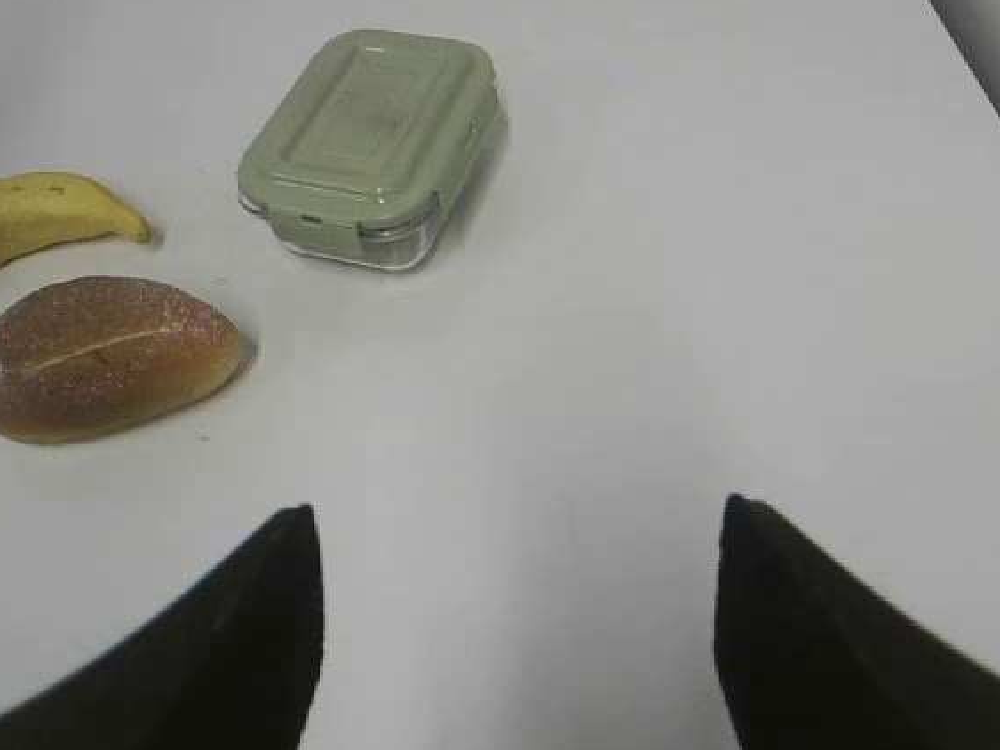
Does the green-lidded lunch box at (372, 143) measure less than 20 centimetres from side to side? -> yep
Distance of the green-lidded lunch box at (372, 143) from the lens, in centimetres? Round it. -> 42
How far does the yellow banana at (36, 217) lie from the point of view of this shot, in centimetres? Round it. -> 45
